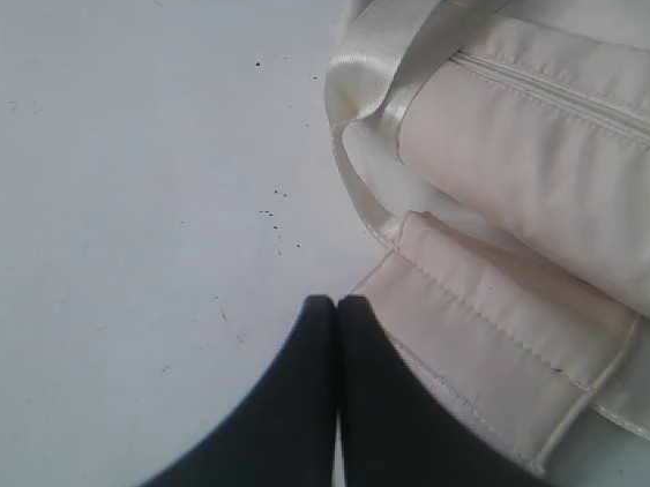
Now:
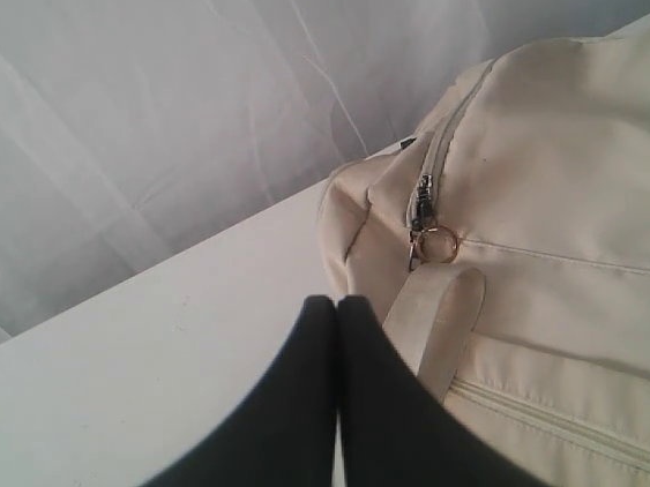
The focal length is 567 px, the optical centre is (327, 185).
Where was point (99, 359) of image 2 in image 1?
[64, 15]
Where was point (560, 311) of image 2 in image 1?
[611, 4]
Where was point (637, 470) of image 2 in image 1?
[649, 148]
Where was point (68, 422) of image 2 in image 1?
[16, 59]
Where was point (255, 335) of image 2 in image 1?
[238, 28]
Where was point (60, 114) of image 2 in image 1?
out of view
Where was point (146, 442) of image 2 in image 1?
[94, 90]
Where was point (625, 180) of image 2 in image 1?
out of view
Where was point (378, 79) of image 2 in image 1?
out of view
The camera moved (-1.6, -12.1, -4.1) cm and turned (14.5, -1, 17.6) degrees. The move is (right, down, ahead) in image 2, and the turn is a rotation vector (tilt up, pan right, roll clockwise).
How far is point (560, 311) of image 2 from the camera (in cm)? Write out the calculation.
Same point in image 1: (611, 4)
Lens distortion: small
Without the rotation = (611, 4) rotated by (-14.5, 1, -17.6) degrees = (562, 77)
Shift in y = 77 - 311 = -234 px
Pixels from centre = 77 - 185 = -108 px
Depth = (focal length × move down - pixels from centre × move ahead) / shift = (567 × (-12.1) - (-108) × (-4.1)) / (-234) = (-6860.7 - 442.8) / (-234) = -7303.5 / (-234) = 31.2 cm
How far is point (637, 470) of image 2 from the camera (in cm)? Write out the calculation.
Same point in image 1: (649, 148)
Lens distortion: small
Without the rotation = (649, 148) rotated by (-14.5, 1, -17.6) degrees = (655, 192)
Shift in y = 192 - 470 = -278 px
Pixels from centre = 192 - 185 = 7 px
Depth = (focal length × move down - pixels from centre × move ahead) / shift = (567 × (-12.1) - 7 × (-4.1)) / (-278) = (-6860.7 - (-28.7)) / (-278) = -6832 / (-278) = 24.6 cm
